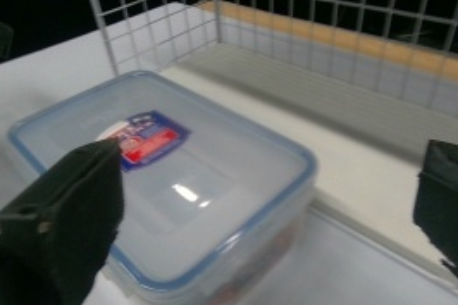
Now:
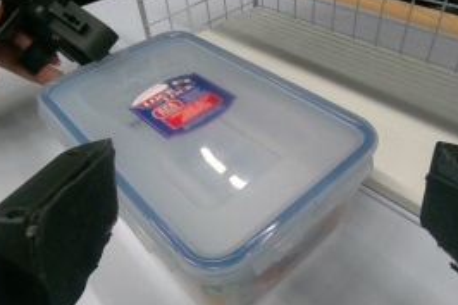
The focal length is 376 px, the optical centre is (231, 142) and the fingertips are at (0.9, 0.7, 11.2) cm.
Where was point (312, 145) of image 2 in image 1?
[261, 172]
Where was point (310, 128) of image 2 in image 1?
[259, 157]
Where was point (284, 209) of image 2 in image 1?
[233, 232]
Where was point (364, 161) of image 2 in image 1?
[306, 185]
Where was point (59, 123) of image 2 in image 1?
[24, 161]
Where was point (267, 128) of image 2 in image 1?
[221, 158]
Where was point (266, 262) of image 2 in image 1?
[215, 283]
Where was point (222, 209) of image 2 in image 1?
[176, 235]
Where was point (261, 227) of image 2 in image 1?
[211, 249]
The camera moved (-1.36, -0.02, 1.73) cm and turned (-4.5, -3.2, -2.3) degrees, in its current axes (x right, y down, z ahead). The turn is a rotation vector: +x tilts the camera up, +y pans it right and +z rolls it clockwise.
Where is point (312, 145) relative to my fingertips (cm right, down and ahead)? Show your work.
Same point in image 1: (261, 172)
Lens distortion: small
With the camera's turn undone = (261, 172) rotated by (4.5, 3.2, 2.3) degrees = (281, 144)
Disparity in x = 281 − 312 = -31 px
Pixels from centre = 281 − 231 = 50 px
Depth = (focal length × move right − pixels from centre × move ahead) ÷ disparity = (376 × (-1.36) − 50 × 1.73) ÷ (-31) = (-511.36 − 86.5) ÷ (-31) = -597.86 ÷ (-31) = 19.3 cm
Right of the camera = (x − centre x) × depth ÷ focal length = (312 − 231) × 19.3 ÷ 376 = 4.2 cm
Down from the camera = (y − centre y) × depth ÷ focal length = (145 − 142) × 19.3 ÷ 376 = 0.2 cm
Offset = (right, down, depth) − fingertips = (4.2, 0.2, 19.3) − (0.9, 0.7, 11.2) = (3.3, -0.5, 8.1) cm
Would the fingertips close on that exact spot? no
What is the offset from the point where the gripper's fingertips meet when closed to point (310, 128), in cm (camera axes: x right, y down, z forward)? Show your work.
Same point in image 1: (259, 157)
Lens distortion: small
With the camera's turn undone = (259, 157) rotated by (4.5, 3.2, 2.3) degrees = (280, 129)
Disparity in x = 280 − 310 = -30 px
Pixels from centre = 280 − 231 = 49 px
Depth = (focal length × move right − pixels from centre × move ahead) ÷ disparity = (376 × (-1.36) − 49 × 1.73) ÷ (-30) = (-511.36 − 84.77) ÷ (-30) = -596.13 ÷ (-30) = 19.9 cm
Right of the camera = (x − centre x) × depth ÷ focal length = (310 − 231) × 19.9 ÷ 376 = 4.2 cm
Down from the camera = (y − centre y) × depth ÷ focal length = (128 − 142) × 19.9 ÷ 376 = -0.7 cm
Offset = (right, down, depth) − fingertips = (4.2, -0.7, 19.9) − (0.9, 0.7, 11.2) = (3.3, -1.4, 8.7) cm
Would the fingertips close on that exact spot? no
